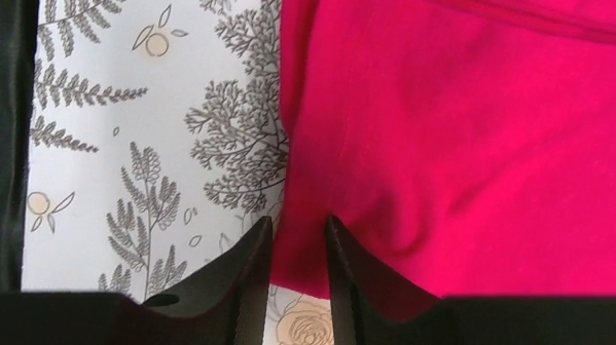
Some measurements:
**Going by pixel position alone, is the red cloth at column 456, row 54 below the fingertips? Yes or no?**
no

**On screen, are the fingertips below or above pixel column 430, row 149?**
below

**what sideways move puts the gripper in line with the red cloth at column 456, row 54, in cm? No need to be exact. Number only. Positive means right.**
5

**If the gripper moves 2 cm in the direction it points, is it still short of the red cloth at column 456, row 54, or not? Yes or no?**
yes

